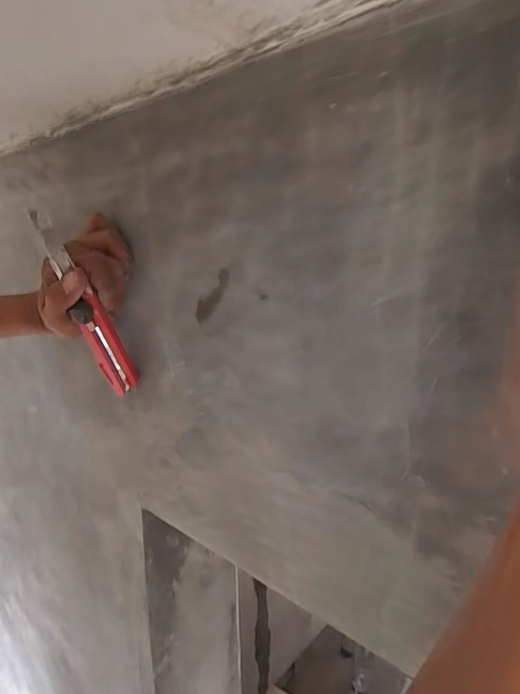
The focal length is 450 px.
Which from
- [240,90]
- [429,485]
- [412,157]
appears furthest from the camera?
[240,90]

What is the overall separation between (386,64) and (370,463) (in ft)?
0.716

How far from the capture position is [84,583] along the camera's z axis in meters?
0.590

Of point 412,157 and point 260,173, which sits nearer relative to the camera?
point 412,157

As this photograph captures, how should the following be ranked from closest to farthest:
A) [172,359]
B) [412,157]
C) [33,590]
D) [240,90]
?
[412,157], [240,90], [172,359], [33,590]

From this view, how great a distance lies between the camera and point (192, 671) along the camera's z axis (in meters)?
0.559

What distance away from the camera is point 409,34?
22.9 cm

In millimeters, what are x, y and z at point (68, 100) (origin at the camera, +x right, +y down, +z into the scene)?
(-151, -193, 345)

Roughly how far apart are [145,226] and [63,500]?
40.2 centimetres

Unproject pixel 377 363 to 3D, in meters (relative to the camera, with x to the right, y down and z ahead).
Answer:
(0.066, 0.010, 0.269)

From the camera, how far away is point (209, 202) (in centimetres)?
32.8

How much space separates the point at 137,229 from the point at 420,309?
9.94 inches

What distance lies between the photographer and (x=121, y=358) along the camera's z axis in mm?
411

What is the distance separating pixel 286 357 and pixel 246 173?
126mm

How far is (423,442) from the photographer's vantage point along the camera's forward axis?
26.2 cm

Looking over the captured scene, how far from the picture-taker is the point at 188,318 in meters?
0.367

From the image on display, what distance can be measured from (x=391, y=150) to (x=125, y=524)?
43.3 centimetres

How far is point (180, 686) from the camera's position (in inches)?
21.50

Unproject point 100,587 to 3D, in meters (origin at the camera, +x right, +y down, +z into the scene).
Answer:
(-0.204, 0.305, 0.556)

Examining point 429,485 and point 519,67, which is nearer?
point 519,67

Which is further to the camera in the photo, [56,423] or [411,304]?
[56,423]

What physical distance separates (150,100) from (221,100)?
3.00 inches

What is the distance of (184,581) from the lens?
53.2 cm
